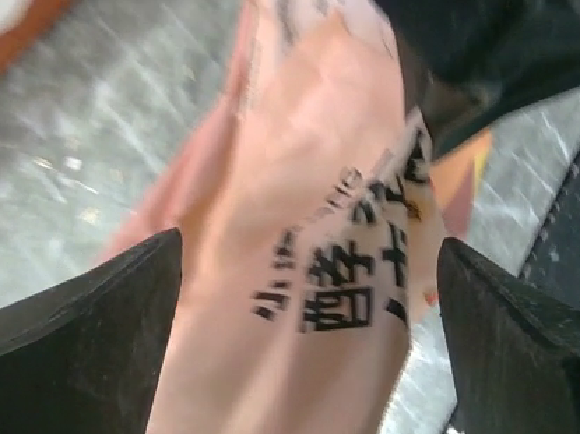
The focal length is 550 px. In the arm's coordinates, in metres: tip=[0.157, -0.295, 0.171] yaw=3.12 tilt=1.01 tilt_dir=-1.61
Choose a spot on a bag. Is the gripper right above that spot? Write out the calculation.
Bag: pixel (296, 193)
Where the gripper would land: (309, 247)
Gap right in the picture: about -0.005 m
Gap up in the picture: about 0.019 m
Picture right, in the arm's axes = (cos(yaw), sin(yaw)) = (cos(3.12), sin(3.12)) = (-1.000, 0.022)
Picture up, in the arm's axes = (-sin(yaw), cos(yaw)) = (-0.022, -1.000)
Move = gap right * picture right + gap up * picture up = -0.005 * (-1.000, 0.022) + 0.019 * (-0.022, -1.000) = (0.005, -0.019) m
Target = tip + move = (0.157, -0.295) + (0.005, -0.019) = (0.162, -0.314) m
Distance to move = sqrt(0.005^2 + (-0.019)^2) = 0.01965 m
Lined up (within 0.02 m)? 0.01965 < 0.02, so yes
